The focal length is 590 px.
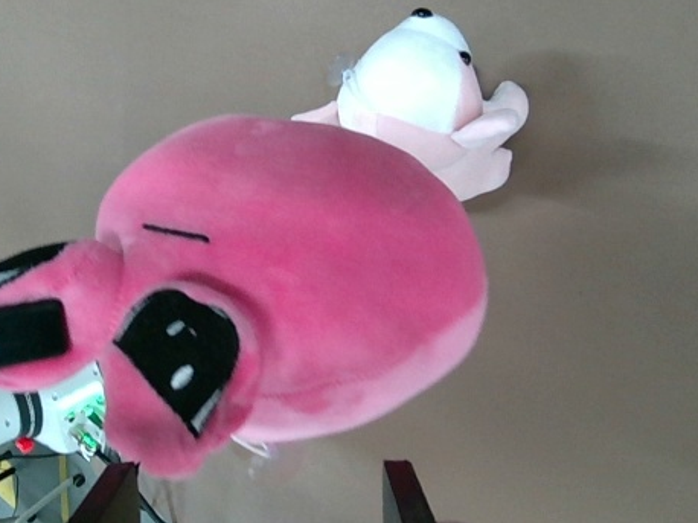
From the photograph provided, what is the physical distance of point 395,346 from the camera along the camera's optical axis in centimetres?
20.1

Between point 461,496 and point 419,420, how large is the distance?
0.093 metres

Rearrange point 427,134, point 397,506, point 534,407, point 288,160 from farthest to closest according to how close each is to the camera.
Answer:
1. point 534,407
2. point 427,134
3. point 288,160
4. point 397,506

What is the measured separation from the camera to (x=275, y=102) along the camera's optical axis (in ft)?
2.162

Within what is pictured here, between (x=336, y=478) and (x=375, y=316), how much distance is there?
603 mm

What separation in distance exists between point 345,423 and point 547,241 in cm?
38.4

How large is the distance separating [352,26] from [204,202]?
441mm

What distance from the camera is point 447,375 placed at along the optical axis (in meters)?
0.626

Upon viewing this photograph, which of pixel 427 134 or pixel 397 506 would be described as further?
pixel 427 134

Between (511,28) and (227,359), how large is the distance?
439 millimetres

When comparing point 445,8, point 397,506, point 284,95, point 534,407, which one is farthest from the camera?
point 284,95

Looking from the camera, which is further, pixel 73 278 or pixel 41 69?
pixel 41 69

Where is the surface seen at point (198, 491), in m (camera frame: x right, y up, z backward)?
(-0.238, -0.365, -0.911)

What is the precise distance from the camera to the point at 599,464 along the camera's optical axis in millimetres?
562

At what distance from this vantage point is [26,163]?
961 millimetres

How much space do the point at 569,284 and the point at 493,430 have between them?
175 millimetres

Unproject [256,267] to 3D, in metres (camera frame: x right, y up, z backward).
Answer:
(-0.031, -0.002, -0.196)

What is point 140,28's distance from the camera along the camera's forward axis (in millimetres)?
745

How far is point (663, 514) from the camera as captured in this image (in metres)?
0.543

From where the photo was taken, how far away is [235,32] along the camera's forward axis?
667mm

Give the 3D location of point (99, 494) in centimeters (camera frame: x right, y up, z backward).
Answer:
(-5.7, -5.4, -13.0)

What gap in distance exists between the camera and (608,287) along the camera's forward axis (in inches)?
20.62

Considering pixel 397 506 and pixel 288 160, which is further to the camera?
pixel 288 160
